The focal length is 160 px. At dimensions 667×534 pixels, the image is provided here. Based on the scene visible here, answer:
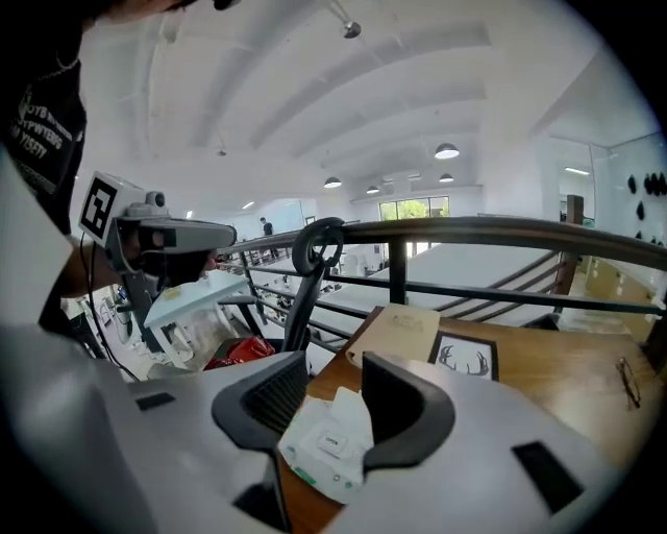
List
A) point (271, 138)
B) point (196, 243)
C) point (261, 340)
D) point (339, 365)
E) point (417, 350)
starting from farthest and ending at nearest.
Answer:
point (271, 138)
point (261, 340)
point (339, 365)
point (417, 350)
point (196, 243)

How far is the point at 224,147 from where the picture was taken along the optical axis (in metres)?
2.85

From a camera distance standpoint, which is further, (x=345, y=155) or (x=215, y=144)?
(x=345, y=155)

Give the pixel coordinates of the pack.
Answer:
[328,443]

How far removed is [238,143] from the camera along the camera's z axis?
9.862 feet

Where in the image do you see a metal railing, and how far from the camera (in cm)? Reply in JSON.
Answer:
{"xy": [469, 235], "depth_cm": 34.4}

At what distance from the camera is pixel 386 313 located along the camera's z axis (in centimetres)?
41.8

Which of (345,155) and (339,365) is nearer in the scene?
(339,365)

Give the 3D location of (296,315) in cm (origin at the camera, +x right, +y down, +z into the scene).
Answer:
(-7.8, 9.4, 32.2)

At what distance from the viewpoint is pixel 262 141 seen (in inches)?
127.08

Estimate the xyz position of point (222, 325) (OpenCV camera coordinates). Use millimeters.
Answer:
(-1516, 748, 1827)

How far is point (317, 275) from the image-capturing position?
39.1 cm

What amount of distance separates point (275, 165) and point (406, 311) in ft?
18.84

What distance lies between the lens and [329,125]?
311.2 centimetres

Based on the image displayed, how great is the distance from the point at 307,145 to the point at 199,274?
17.012ft

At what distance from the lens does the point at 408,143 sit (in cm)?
374.0

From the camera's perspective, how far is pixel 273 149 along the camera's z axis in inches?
145.49

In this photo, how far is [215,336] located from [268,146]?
4.70 m

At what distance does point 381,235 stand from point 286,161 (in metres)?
5.61
